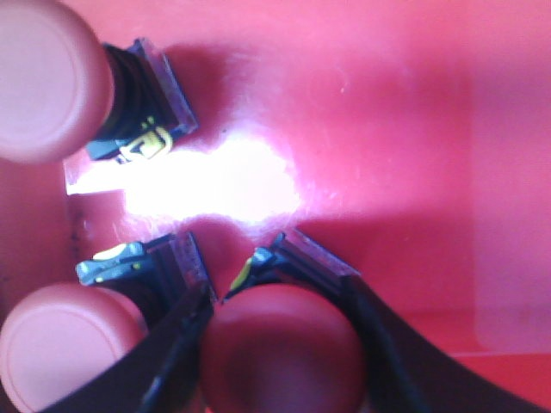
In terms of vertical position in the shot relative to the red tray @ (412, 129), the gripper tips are further down.
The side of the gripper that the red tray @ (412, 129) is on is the right.
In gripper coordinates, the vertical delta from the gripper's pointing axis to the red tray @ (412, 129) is 1.5 inches up.
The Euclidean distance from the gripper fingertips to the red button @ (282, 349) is 1.2 inches.
